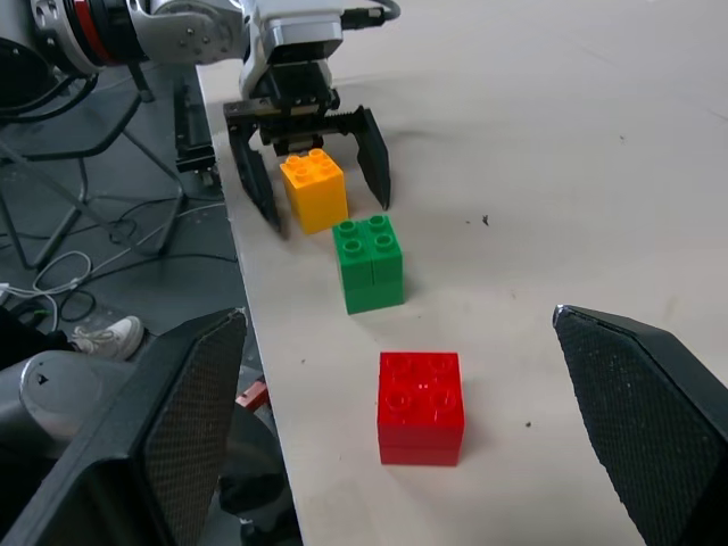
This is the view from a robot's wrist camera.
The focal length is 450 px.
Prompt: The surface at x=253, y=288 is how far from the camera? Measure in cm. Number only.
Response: 25.6

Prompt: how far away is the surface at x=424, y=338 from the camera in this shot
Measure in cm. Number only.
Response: 22.4

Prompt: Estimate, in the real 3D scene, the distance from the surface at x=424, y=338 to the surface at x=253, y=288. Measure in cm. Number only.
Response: 10.2

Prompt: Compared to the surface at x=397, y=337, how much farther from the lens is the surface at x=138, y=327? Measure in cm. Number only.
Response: 104.6

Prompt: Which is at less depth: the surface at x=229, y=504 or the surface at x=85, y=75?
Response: surface at x=85, y=75

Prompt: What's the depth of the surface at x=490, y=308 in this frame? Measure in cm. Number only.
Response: 23.4

